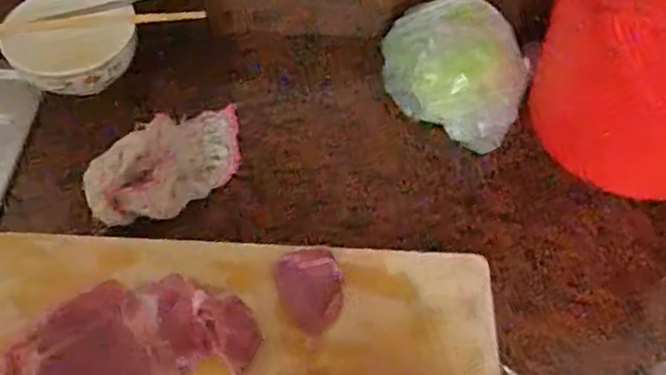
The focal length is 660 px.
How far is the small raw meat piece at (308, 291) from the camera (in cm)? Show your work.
Endpoints: (308, 248), (308, 334)
Physical span ≈ 6.4 cm
Span in the image = 334 − 248 = 86 px
Depth = focal length × physical span / span in the image = 660 × 6.4 / 86 = 49.1 cm
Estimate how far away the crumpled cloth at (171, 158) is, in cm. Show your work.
Endpoints: (82, 178), (241, 155)
Physical span ≈ 13.6 cm
Span in the image = √((241 − 82)² + (178 − 155)²) = 161 px
Depth = focal length × physical span / span in the image = 660 × 13.6 / 161 = 55.8 cm
